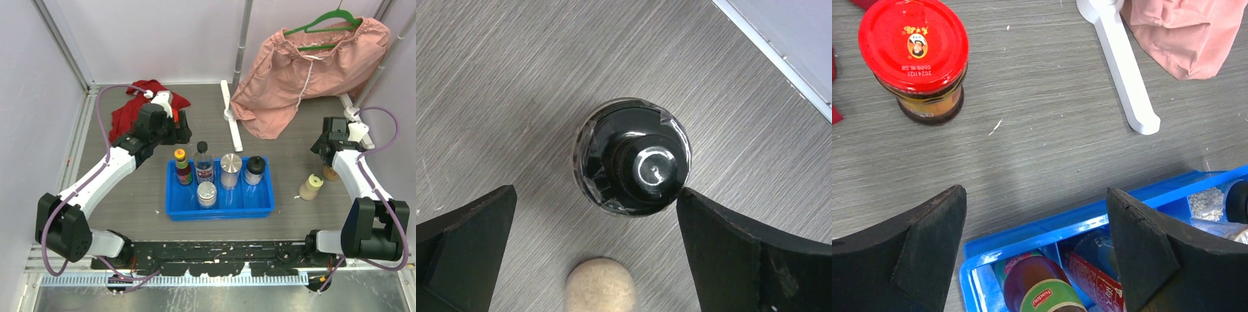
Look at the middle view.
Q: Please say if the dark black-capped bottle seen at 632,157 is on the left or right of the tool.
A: right
